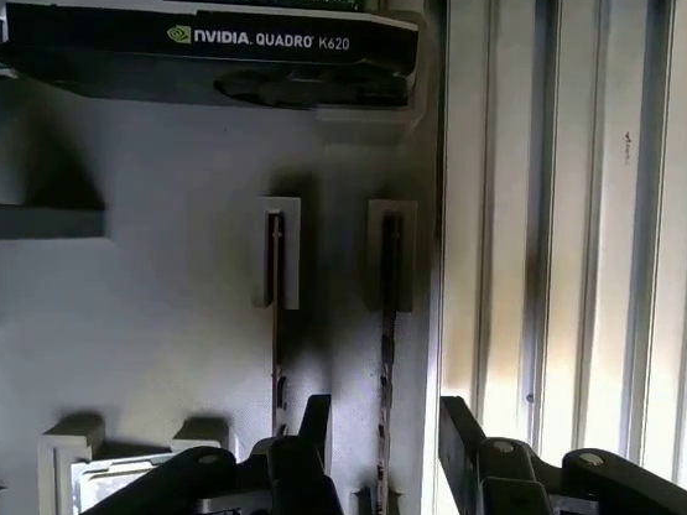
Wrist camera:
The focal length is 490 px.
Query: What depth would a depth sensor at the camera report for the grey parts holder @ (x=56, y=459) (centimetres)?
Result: 17.3
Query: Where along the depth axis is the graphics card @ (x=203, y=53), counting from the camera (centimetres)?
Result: 10.1
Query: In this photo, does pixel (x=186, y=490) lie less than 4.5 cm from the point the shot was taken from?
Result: No.
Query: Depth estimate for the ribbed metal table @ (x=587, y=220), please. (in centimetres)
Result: 17.9
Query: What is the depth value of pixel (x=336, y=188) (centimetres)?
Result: 17.4
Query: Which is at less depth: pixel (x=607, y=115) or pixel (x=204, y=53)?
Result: pixel (x=204, y=53)
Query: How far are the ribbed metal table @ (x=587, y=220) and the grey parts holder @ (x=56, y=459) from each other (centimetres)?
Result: 21.2
